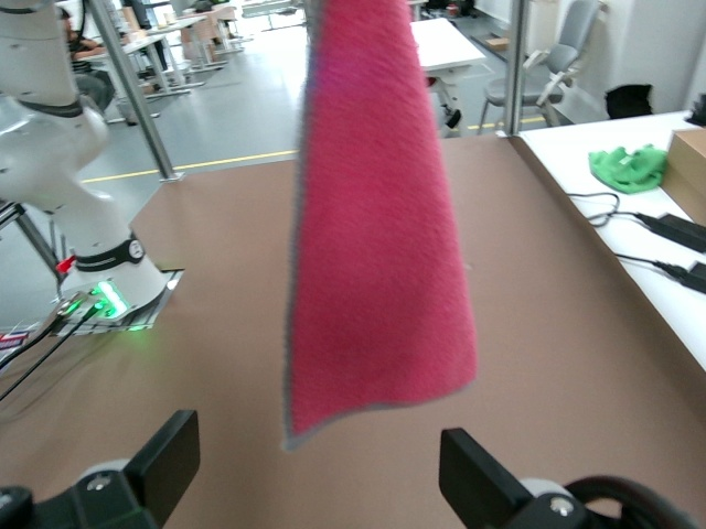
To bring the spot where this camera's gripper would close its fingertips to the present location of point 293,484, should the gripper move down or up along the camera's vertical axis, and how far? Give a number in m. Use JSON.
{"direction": "down", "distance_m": 0.225}

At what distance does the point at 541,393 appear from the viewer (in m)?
0.608

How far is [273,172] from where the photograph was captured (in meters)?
1.377

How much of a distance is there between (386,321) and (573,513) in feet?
0.280

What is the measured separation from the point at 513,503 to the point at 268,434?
0.575 meters

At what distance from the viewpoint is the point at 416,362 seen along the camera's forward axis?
0.565 ft

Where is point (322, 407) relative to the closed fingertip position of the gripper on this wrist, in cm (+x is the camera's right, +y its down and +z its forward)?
(-0.3, -0.1, 1.4)

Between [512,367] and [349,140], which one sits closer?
[349,140]

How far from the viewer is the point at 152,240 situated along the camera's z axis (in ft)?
3.684

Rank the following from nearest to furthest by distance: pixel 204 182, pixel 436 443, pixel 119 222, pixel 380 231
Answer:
pixel 380 231 → pixel 436 443 → pixel 119 222 → pixel 204 182

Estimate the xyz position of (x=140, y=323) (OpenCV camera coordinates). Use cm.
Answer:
(-43.6, 11.6, 86.0)

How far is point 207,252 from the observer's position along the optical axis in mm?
1039

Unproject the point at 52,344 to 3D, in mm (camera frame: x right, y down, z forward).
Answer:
(-604, 156, 842)

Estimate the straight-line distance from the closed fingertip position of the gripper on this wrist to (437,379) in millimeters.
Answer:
47

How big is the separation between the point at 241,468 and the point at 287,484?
0.239 ft

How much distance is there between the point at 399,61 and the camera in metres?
0.136

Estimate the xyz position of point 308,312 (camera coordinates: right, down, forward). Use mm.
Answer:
(-18, 18, 164)

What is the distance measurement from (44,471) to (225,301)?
39.2 cm

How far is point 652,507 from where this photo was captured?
9.2cm

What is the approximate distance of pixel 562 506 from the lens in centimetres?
10.4

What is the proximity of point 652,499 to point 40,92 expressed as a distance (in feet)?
2.680

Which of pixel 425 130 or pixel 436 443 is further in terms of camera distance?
pixel 436 443

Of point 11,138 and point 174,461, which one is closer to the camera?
point 174,461

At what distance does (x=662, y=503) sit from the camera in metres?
0.094

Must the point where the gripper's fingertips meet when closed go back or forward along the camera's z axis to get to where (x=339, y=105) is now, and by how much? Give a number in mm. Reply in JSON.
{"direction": "back", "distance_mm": 25}

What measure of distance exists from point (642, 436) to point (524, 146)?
936 mm

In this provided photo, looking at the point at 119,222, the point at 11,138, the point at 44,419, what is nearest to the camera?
the point at 11,138
